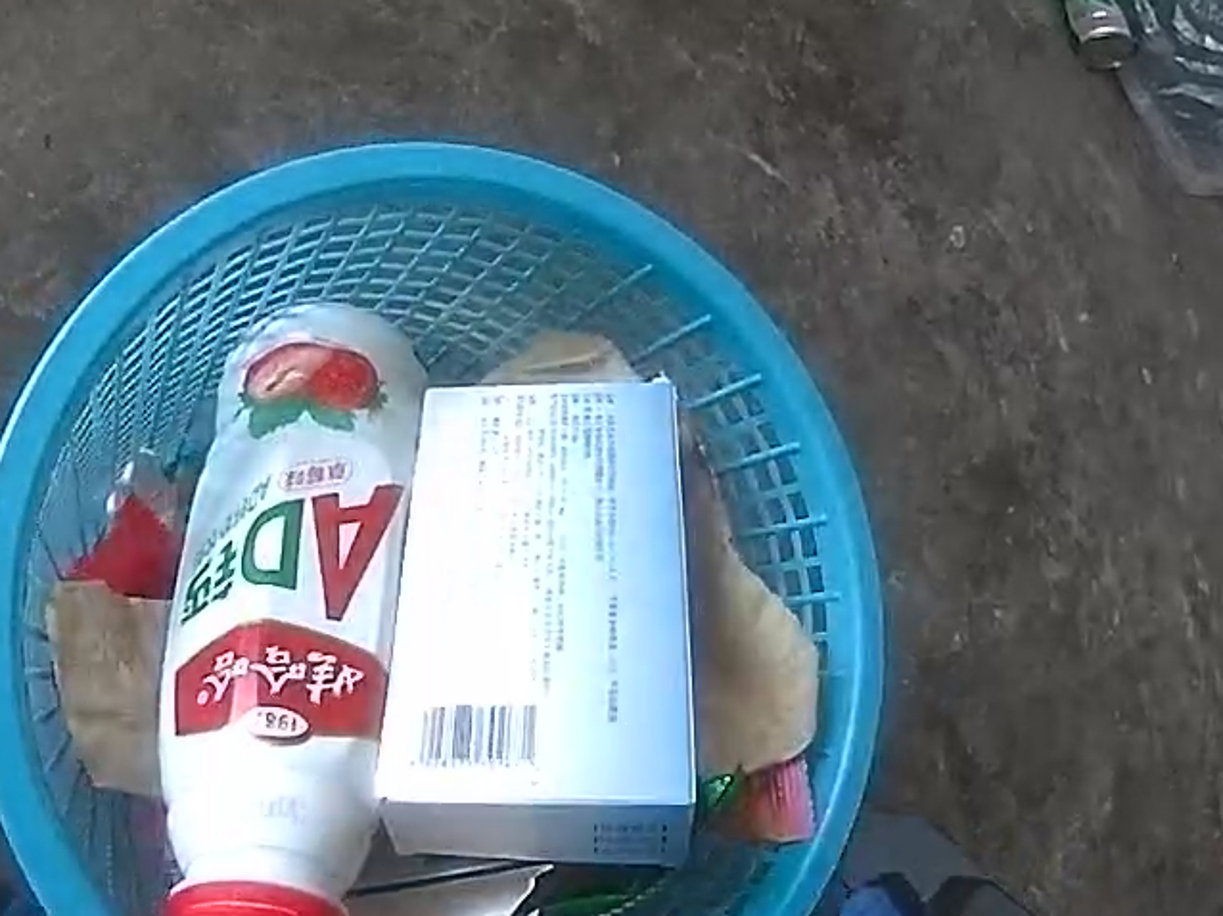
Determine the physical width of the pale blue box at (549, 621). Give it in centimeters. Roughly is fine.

7 centimeters.

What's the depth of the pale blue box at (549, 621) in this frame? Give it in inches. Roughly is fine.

11 inches.

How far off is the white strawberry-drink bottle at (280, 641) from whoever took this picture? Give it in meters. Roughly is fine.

0.27 meters.

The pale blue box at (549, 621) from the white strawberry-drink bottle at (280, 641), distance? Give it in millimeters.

65 millimeters.

